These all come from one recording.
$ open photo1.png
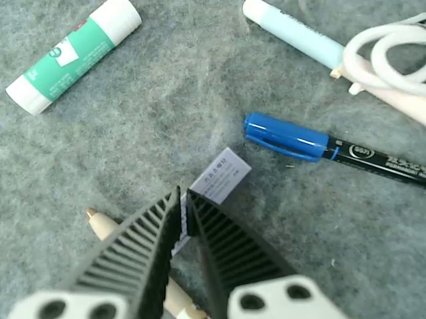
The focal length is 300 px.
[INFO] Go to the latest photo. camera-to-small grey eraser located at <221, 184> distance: 15.3 centimeters
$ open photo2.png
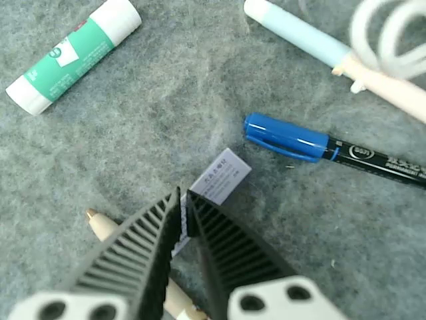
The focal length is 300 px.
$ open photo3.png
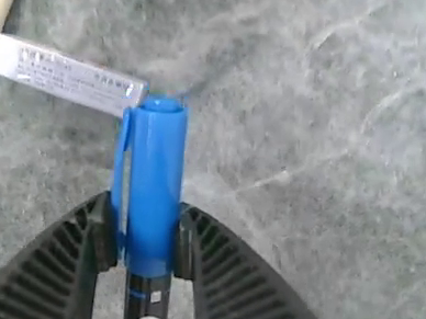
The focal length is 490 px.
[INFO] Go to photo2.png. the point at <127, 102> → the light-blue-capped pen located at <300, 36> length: 10.7 centimeters
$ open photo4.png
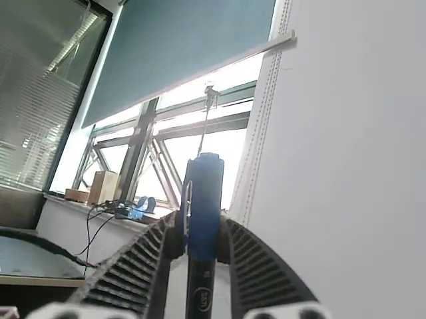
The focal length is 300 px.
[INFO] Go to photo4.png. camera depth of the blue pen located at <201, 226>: 12.1 centimeters
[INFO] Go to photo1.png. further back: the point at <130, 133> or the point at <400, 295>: the point at <130, 133>
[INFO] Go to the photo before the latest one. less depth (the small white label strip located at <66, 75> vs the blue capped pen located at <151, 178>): the blue capped pen
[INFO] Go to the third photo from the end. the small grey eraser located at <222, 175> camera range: 15.3 centimeters
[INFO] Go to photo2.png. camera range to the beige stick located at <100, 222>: 16.2 centimeters
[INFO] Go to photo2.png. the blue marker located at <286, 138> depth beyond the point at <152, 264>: 6.7 centimeters
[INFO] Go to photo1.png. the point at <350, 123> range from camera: 16.0 centimeters
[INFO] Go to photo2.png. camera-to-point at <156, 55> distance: 18.9 centimeters
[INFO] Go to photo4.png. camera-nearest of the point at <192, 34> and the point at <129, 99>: the point at <192, 34>
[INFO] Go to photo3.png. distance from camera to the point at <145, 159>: 11.7 centimeters
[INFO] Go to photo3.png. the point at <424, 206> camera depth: 22.1 centimeters
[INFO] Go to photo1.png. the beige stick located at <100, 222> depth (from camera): 16.1 centimeters
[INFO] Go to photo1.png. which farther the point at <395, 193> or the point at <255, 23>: the point at <255, 23>
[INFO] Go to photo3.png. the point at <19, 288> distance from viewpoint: 9.3 centimeters
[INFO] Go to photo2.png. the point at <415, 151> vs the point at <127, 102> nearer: the point at <415, 151>
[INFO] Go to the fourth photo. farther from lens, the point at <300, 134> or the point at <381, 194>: the point at <300, 134>
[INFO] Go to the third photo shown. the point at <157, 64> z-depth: 21.1 centimeters
